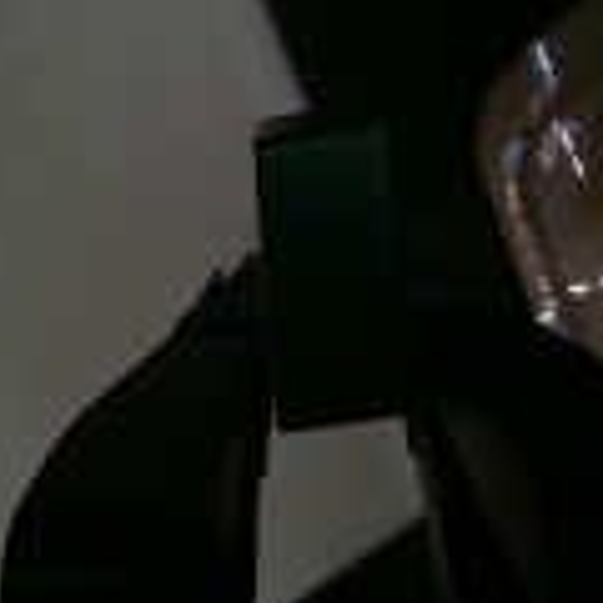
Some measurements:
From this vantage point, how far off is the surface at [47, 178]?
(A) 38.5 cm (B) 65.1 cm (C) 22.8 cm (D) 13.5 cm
C
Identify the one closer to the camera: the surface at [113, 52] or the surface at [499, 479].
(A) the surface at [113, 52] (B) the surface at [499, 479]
B
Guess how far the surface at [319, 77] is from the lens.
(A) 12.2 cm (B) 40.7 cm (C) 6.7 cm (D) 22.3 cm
D
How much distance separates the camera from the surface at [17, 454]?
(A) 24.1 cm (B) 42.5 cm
A
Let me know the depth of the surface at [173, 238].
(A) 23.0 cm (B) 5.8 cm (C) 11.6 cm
A
